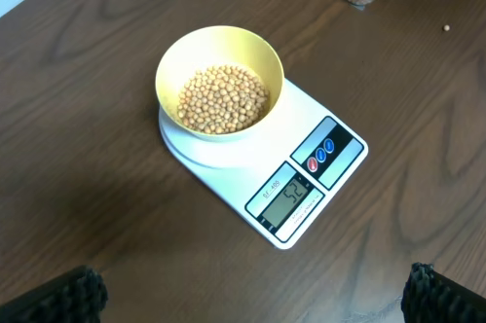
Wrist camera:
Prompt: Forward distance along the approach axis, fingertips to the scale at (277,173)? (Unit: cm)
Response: 22.4 cm

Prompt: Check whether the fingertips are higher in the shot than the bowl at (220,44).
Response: No

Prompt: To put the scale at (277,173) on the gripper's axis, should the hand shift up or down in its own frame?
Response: Down

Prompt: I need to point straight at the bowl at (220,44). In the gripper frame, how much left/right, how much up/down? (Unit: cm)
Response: Left: 3.7 cm, then up: 5.1 cm

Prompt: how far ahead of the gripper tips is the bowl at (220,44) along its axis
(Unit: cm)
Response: 27.7 cm

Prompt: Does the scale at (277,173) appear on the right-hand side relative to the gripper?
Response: Yes

